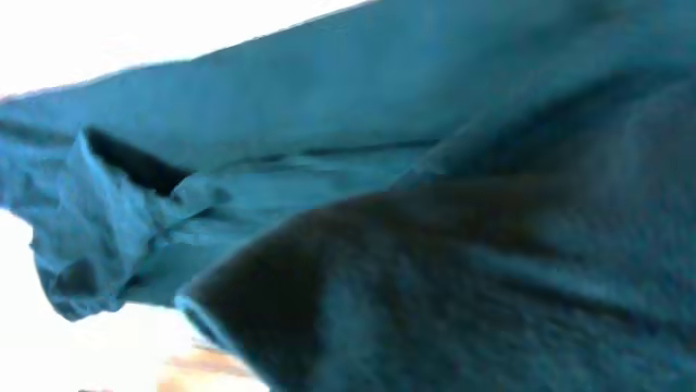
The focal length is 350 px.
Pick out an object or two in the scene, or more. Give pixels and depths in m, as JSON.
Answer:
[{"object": "dark fabric", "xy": [436, 218], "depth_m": 0.116}]

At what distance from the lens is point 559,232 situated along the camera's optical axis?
11.3 cm

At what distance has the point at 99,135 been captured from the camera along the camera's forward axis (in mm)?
210

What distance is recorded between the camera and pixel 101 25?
0.18 m

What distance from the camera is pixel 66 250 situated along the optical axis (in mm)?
248

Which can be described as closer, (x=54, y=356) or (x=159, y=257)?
(x=159, y=257)

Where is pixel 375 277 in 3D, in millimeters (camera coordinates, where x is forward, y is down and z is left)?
(106, 25, -9)

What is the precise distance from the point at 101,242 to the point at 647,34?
0.979 feet

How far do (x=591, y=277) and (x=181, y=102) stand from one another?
19.1cm

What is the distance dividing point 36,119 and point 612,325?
316 mm

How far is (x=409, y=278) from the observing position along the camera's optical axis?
10.6 cm

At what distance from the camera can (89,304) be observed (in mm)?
257

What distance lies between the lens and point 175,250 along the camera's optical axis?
225 millimetres

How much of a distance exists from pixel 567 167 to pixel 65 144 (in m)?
0.28

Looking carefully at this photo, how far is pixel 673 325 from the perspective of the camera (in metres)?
0.10

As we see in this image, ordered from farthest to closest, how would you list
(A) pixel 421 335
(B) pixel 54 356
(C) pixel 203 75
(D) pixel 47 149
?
(B) pixel 54 356 > (D) pixel 47 149 > (C) pixel 203 75 > (A) pixel 421 335

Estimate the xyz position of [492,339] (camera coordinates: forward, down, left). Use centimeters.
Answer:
(10.2, 4.2, -4.3)

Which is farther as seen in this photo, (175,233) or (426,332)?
(175,233)
